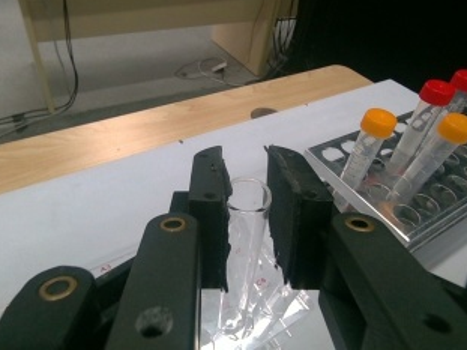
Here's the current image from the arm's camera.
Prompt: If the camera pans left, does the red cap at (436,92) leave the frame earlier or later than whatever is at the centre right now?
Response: earlier

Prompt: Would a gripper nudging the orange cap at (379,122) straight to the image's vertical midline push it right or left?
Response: left

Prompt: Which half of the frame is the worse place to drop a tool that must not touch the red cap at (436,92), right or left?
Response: right

